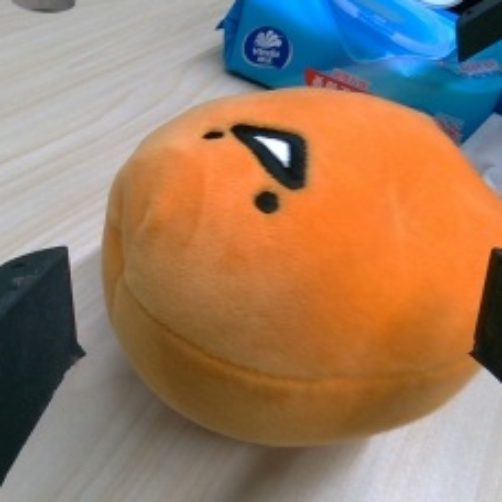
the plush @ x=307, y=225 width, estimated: 0.108 meters
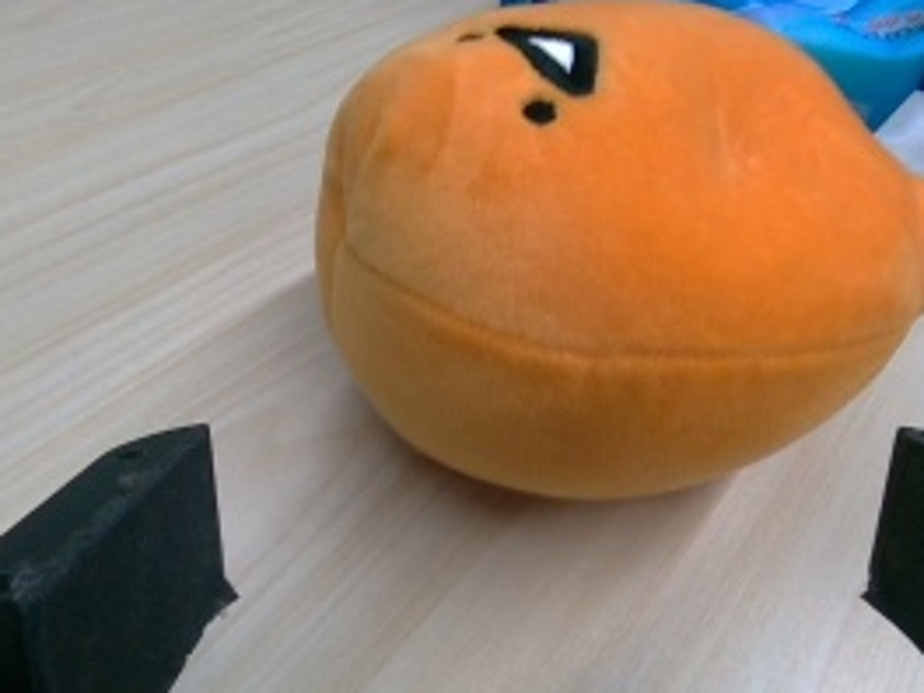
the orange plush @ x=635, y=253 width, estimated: 0.110 meters
